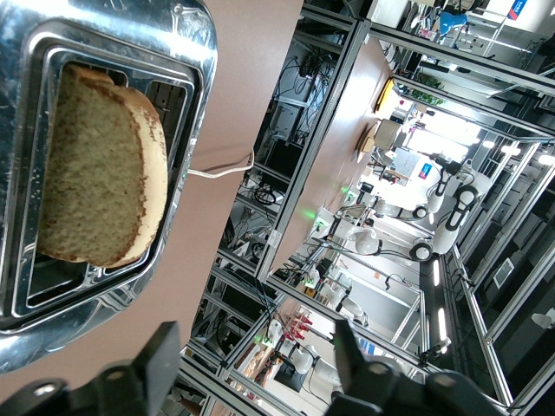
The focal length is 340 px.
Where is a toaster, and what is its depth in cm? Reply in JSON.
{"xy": [153, 45], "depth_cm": 18.0}
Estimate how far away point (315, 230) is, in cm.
219.1
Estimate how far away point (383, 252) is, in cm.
201.2
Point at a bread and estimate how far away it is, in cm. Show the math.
Pixel: (102, 204)
Endpoints: (92, 264), (121, 86)
Apparent size = √((121 - 92)² + (264 - 86)²) = 180 px
Actual size ≈ 9.7 cm
Depth = focal length × actual size / apparent size = 340 × 9.7 / 180 = 18.3 cm
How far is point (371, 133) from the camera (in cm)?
245.2
